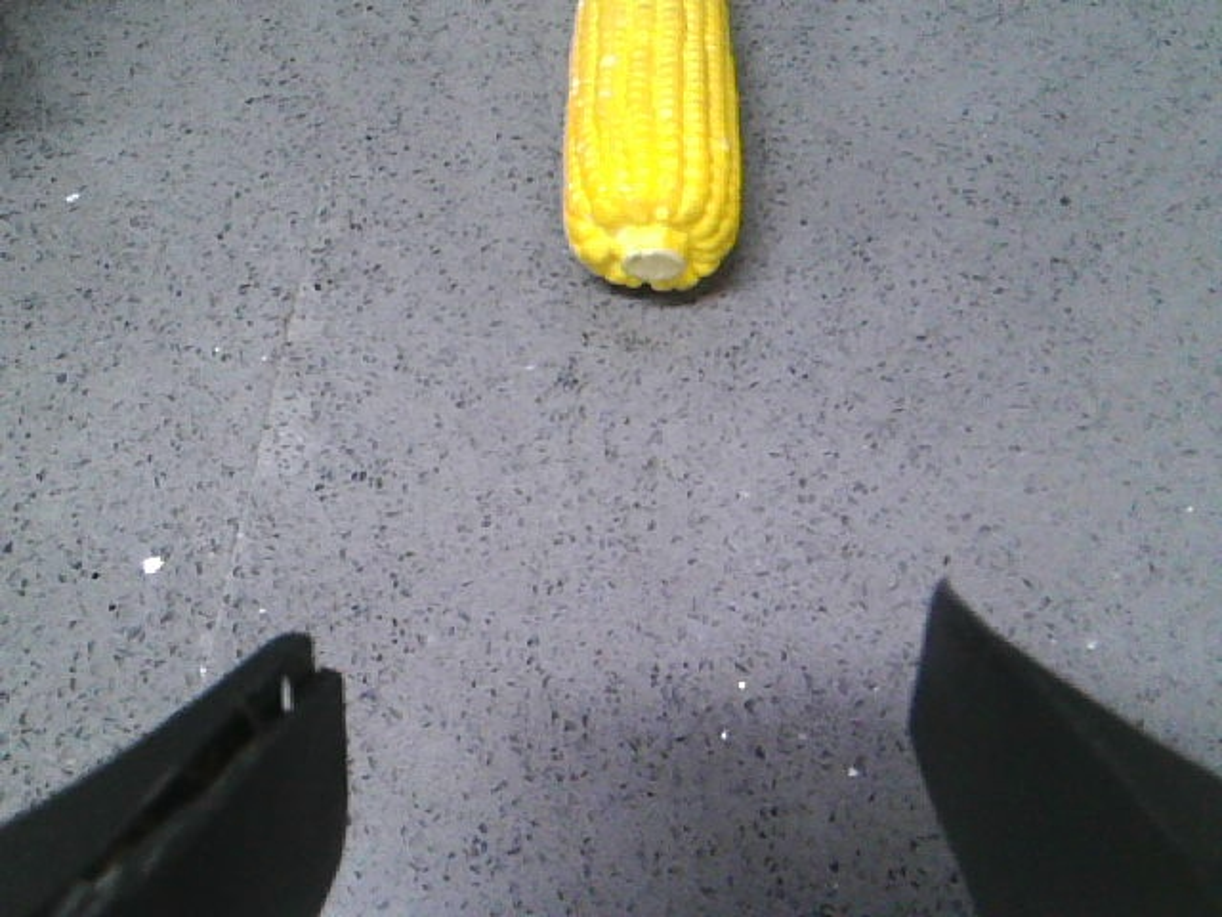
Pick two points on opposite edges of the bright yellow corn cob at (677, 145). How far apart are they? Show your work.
True span ≈ 4.9 cm
Edges: (566, 145), (739, 145)
Span in the image = 739 - 566 = 173 px
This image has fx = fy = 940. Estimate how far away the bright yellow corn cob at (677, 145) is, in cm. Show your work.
Distance from the camera = focal length * true span / span in the image = 940 * 4.9 / 173 = 26.6 cm
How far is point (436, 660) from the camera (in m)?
0.24
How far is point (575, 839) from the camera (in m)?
0.22
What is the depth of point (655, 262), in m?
0.26
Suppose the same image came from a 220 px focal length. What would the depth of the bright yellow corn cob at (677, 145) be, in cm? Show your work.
Distance from the camera = focal length * true span / span in the image = 220 * 4.9 / 173 = 6.2 cm
